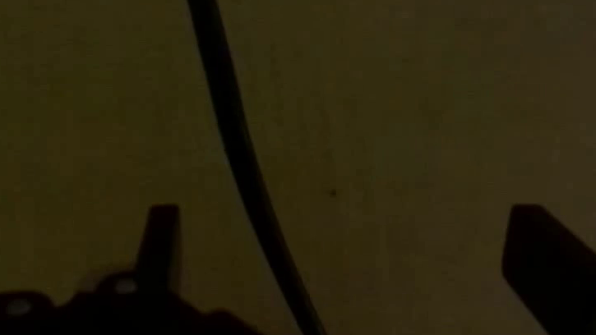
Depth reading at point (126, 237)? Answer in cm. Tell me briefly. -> About 22.7 centimeters.
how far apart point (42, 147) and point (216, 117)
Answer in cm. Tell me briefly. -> About 6.9 centimeters apart.
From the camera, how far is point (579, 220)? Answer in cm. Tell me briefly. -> I'd say 24.9 centimeters.
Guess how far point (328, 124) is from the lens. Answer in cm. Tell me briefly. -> 24.0 centimeters or so.
